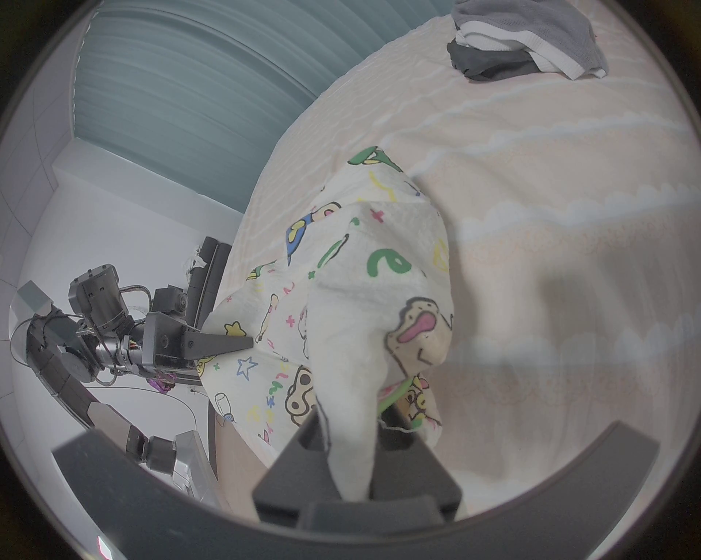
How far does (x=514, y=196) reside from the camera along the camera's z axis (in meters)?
0.090

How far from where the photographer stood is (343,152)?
0.858 feet

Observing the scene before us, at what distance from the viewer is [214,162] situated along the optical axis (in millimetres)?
1392

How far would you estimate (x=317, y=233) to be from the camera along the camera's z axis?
10.5 centimetres

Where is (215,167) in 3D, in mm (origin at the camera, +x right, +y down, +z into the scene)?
(-1333, -1113, 1449)

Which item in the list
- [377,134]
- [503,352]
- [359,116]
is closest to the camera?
[503,352]

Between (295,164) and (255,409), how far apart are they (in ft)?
1.645

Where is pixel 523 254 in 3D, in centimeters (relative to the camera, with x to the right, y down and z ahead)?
(9.6, -1.4, 8.1)

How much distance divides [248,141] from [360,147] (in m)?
1.661

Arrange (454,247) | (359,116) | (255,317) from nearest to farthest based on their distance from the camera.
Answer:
(454,247)
(255,317)
(359,116)

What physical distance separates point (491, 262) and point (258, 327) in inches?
7.93

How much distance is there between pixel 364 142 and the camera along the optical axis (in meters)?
0.231

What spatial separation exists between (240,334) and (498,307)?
0.721 ft

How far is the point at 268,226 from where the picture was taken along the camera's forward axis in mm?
382

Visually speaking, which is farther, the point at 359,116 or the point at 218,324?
the point at 359,116

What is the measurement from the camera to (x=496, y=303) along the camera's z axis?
86mm

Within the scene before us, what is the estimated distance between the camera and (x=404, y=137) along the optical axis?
17.7 cm

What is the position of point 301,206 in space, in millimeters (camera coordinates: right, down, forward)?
(-79, -119, 290)

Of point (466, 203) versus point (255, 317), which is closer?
point (466, 203)

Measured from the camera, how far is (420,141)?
159mm

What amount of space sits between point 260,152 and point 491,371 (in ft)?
6.376

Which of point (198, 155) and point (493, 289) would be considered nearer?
point (493, 289)

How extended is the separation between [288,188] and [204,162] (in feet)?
6.109
